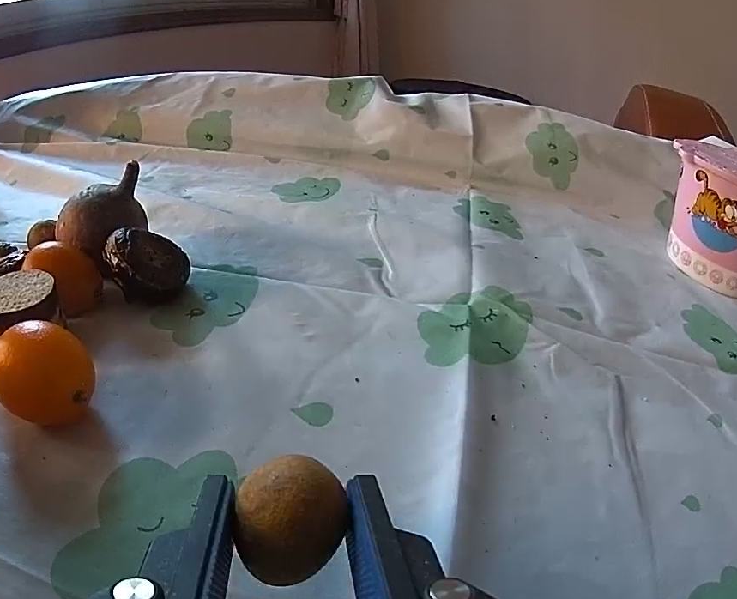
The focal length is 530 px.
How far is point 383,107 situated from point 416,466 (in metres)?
0.333

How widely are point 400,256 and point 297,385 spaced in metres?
0.114

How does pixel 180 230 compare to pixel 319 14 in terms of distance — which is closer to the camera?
pixel 180 230

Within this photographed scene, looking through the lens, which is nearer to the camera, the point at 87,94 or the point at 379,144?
the point at 379,144

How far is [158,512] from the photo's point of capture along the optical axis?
130 mm

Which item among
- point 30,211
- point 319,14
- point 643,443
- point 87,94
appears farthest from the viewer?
point 319,14

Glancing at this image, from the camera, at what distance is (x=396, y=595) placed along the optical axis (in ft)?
0.234

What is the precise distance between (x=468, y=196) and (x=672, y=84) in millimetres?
2189

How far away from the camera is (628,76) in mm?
1992

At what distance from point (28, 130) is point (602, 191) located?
53.3 cm

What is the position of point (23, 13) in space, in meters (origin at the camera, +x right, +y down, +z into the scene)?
(-0.870, -0.808, 1.035)

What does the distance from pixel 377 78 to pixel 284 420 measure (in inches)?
15.12

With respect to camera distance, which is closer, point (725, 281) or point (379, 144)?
point (725, 281)

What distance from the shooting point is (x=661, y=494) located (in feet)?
0.503

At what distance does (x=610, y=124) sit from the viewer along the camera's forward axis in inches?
84.00

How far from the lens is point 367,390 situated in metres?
0.184

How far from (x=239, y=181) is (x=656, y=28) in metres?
2.294

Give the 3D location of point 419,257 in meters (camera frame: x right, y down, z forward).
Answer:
(0.027, -0.022, 0.276)

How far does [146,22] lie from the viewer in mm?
1356

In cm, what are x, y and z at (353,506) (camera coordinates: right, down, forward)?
(-0.2, 4.3, 10.3)

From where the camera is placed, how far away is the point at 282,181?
1.225 ft

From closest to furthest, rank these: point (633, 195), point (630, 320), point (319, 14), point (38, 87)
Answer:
point (630, 320)
point (633, 195)
point (38, 87)
point (319, 14)

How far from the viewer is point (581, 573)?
0.411 ft
